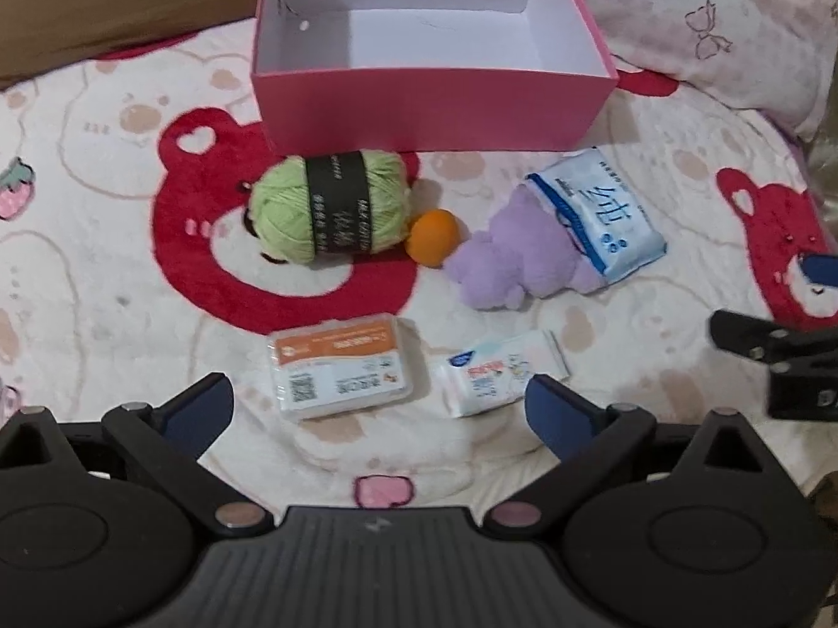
1. For a two-finger grasp, how wide is the orange egg-shaped sponge in cm? Number only.
4.5
2. Tell which is farther away: the pink box or the bedspread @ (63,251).
pink box
3. I'd like the distance from the camera to the purple plush. Report lengths in cm. Number only.
33.6
4. Q: distance between the bedspread @ (63,251) and the pink box @ (392,41) in cm? Number only.
37.2
